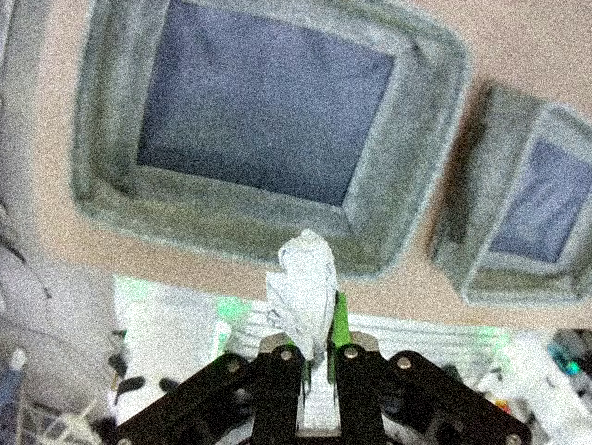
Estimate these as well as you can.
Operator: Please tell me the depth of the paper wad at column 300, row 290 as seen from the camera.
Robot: 13.0 cm.
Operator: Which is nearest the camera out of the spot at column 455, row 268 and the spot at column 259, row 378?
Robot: The spot at column 259, row 378.
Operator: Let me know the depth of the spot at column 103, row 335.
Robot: 152.1 cm.
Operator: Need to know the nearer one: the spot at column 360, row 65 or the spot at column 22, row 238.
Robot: The spot at column 360, row 65.
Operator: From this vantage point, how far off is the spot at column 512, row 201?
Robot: 34.9 cm.
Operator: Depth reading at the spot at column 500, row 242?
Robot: 37.4 cm.
